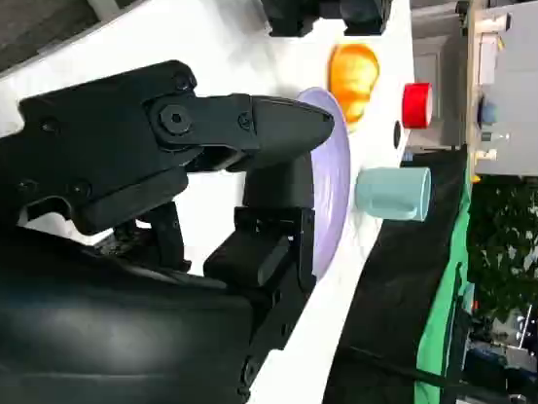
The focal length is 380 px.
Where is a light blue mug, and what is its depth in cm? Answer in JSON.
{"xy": [389, 193], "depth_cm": 53.8}
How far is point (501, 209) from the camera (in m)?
3.983
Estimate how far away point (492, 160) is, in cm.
245.2
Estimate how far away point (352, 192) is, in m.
0.560
